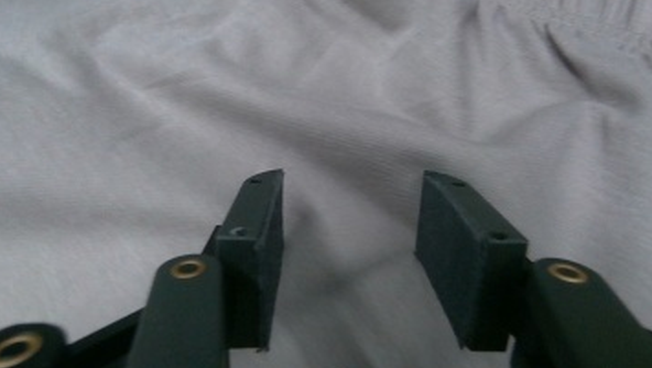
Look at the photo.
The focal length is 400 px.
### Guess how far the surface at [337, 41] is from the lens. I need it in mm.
155 millimetres.

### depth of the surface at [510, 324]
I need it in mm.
73 millimetres.

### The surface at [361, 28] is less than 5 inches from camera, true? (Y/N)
N.

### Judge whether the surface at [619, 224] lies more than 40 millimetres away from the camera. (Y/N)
Y.

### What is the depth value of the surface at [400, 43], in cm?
15.4 centimetres.

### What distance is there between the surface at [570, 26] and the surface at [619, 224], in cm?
8.5 centimetres.

